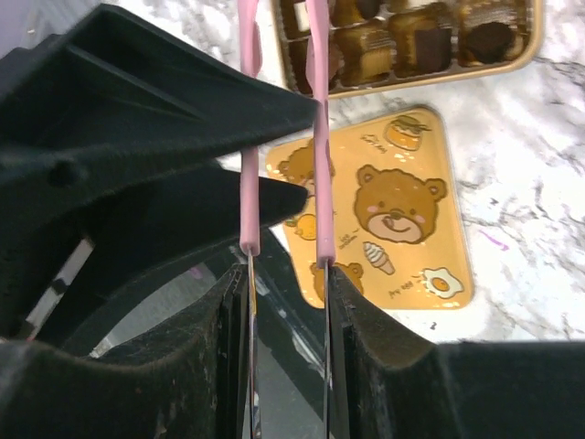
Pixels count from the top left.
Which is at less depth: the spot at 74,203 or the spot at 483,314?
the spot at 74,203
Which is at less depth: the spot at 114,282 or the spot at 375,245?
the spot at 114,282
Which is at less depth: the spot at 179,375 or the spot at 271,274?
the spot at 179,375
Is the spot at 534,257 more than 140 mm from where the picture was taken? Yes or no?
yes
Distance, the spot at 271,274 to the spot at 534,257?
279 mm
